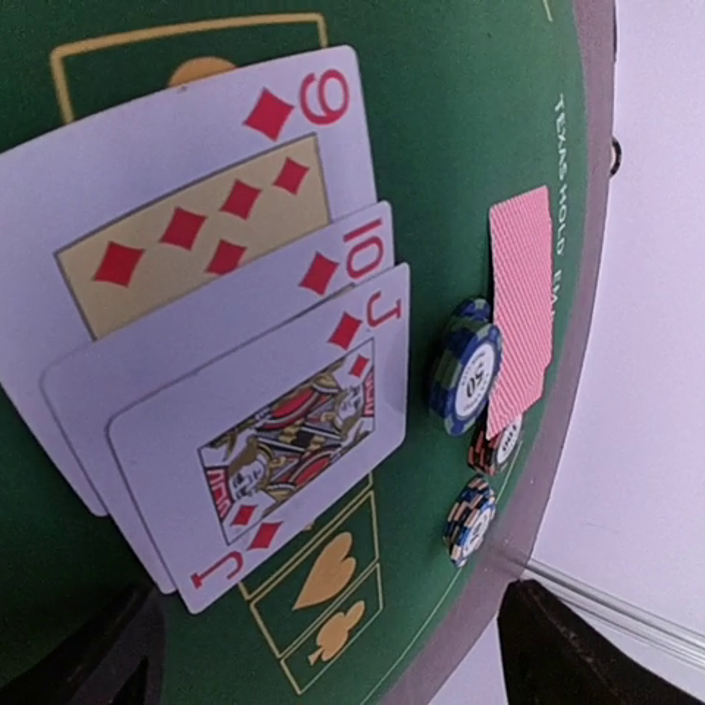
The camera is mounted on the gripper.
**Which of the pink-backed card at x=519, y=221 or the thin card at x=52, y=241 could be slid left, as the camera sees it, without getting any closer to the other?
A. the pink-backed card
B. the thin card**
B.

**If this photo were rotated 90 degrees counterclockwise, would the thin card at x=52, y=241 end up above or below the pink-backed card at x=519, y=221?
A. above
B. below**
B.

**First claim: the thin card at x=52, y=241 is closer to the camera than the pink-backed card at x=519, y=221. Second claim: the pink-backed card at x=519, y=221 is closer to the camera than the thin card at x=52, y=241. Which should be accepted, the first claim or the second claim?
A. the second claim
B. the first claim**
B.

